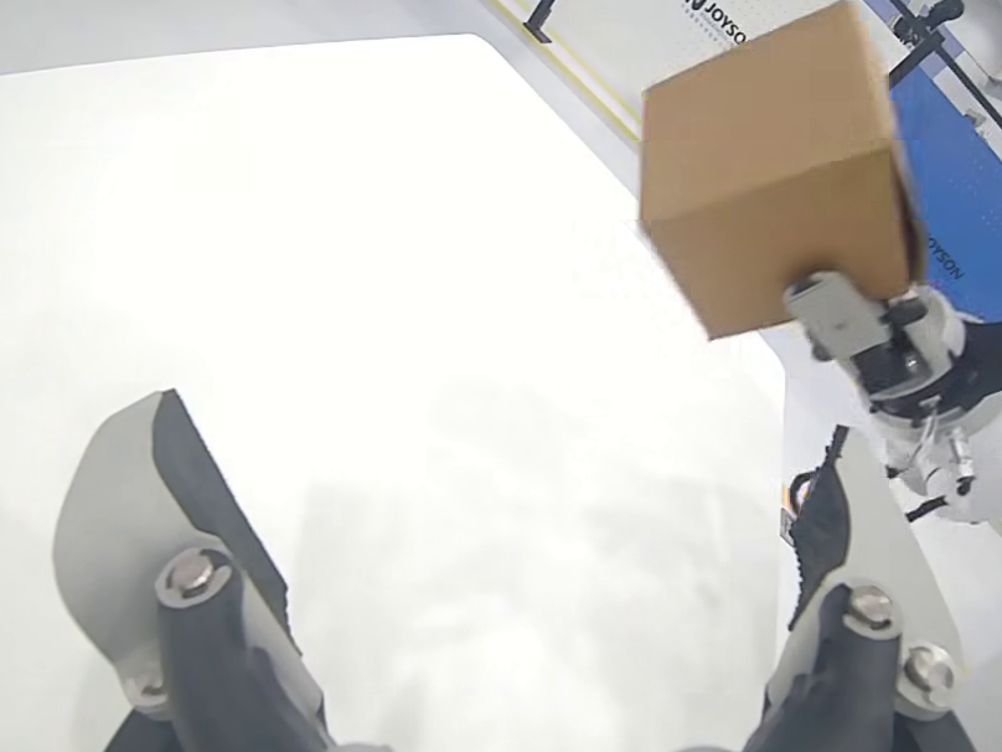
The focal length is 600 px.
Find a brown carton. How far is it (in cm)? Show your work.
Position in the image: (773, 154)
Opposite edges: (639, 203), (895, 141)
Size in the image = √((895 − 639)² + (203 − 141)²) = 263 px
True size ≈ 8.3 cm
Depth = focal length × true size ÷ size in the image = 600 × 8.3 ÷ 263 = 18.9 cm
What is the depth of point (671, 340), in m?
0.62
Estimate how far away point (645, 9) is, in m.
2.67
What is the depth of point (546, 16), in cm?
282.7
